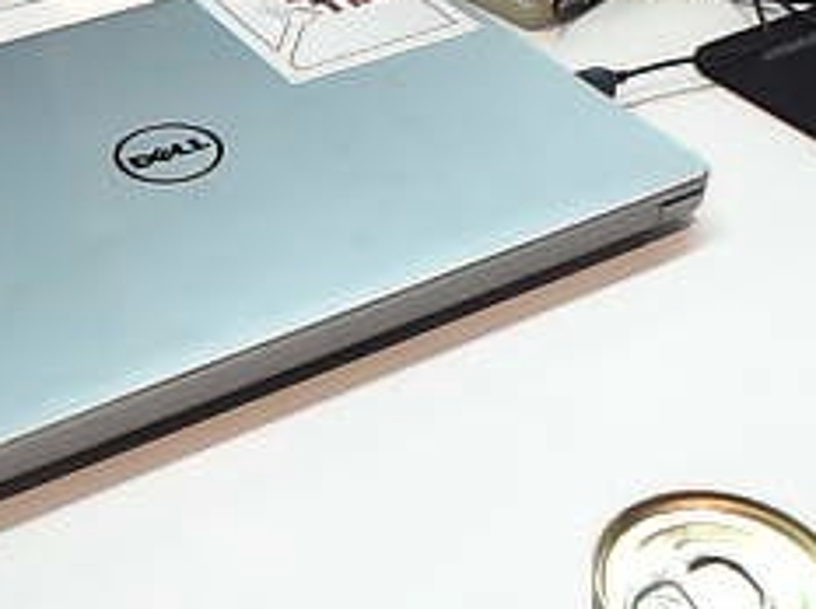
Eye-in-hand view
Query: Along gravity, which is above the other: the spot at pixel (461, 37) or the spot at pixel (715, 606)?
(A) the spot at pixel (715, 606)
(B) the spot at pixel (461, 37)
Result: A
